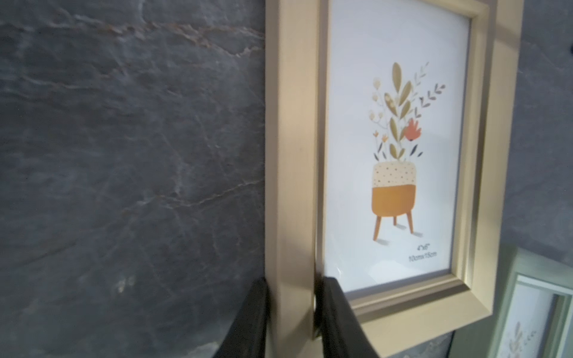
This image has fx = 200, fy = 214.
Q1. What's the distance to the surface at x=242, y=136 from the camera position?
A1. About 8.9 cm

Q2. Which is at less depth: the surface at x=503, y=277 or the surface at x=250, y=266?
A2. The surface at x=250, y=266

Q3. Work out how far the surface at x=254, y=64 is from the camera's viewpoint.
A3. About 8.9 cm

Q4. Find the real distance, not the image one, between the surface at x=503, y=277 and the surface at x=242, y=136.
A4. About 19.5 cm

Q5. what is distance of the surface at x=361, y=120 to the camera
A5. About 10.7 cm

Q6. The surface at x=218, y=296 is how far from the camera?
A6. About 9.2 cm

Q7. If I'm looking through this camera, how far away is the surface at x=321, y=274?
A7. About 10.2 cm

